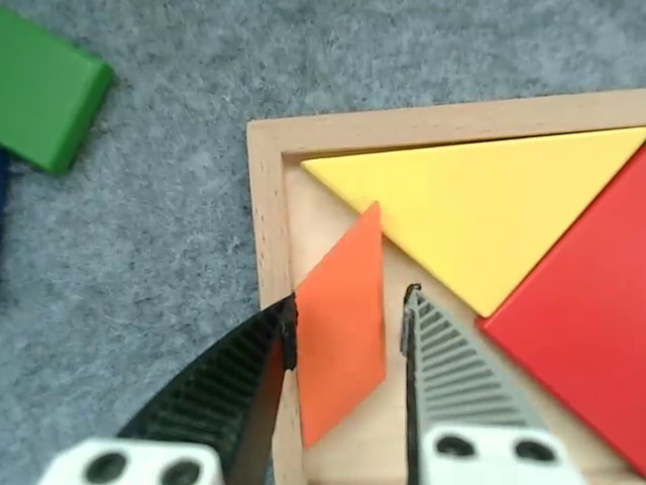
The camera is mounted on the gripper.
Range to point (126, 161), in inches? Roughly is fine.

6 inches.

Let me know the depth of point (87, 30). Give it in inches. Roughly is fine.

5 inches.

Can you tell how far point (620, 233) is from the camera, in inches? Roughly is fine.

5 inches.

